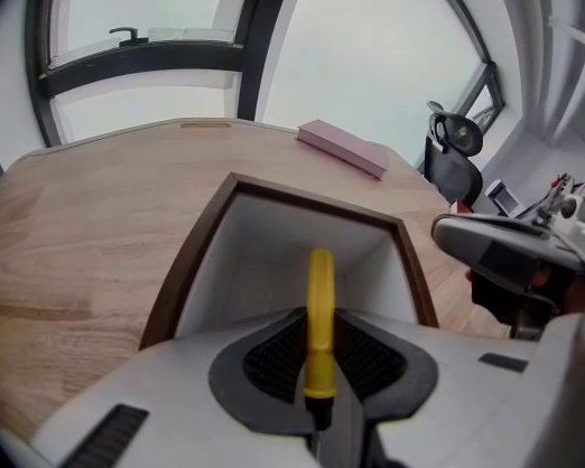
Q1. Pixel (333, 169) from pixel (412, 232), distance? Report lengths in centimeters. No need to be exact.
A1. 20 centimetres

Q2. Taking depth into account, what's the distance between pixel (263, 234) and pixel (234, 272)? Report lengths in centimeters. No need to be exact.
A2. 6 centimetres

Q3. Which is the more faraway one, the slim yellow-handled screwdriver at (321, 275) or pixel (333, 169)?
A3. pixel (333, 169)

